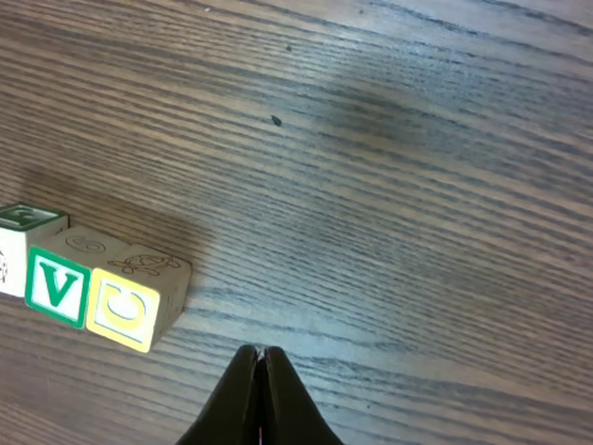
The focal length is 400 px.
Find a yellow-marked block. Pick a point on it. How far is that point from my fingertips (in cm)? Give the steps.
Where the fingertips would meet: at (257, 368), depth ≈ 9.5 cm
Yellow-marked block: at (122, 302), depth ≈ 15.8 cm
Forward = object depth - fingertip depth = 15.8 - 9.5 = 6.3 cm
Right of the fingertips ≈ -5.3 cm
Down from the fingertips ≈ -0.3 cm
Straight-line distance = √(forward² + right² + down²) = √(6.3² + (-5.3)² + (-0.3)²) = 8.2 cm
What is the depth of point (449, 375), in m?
0.164
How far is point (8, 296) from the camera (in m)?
0.214
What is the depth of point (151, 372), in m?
0.203
